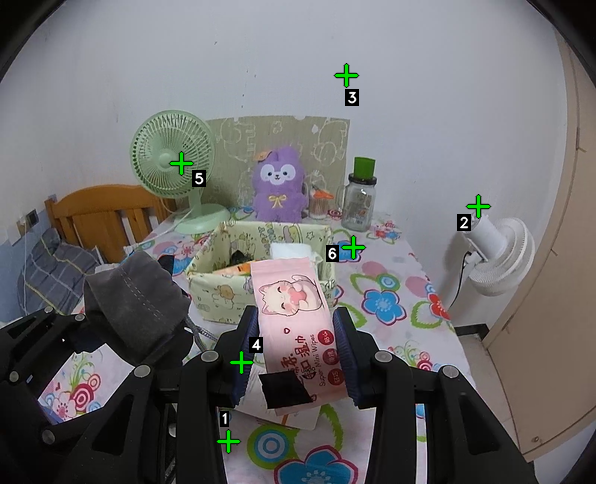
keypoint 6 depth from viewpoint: 51.8 centimeters
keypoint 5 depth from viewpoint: 42.4 centimeters
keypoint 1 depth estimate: 18.3 centimeters
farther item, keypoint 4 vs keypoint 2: keypoint 2
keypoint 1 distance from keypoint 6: 45.2 centimeters
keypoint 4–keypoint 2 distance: 92.2 centimeters
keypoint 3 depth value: 47.4 centimeters
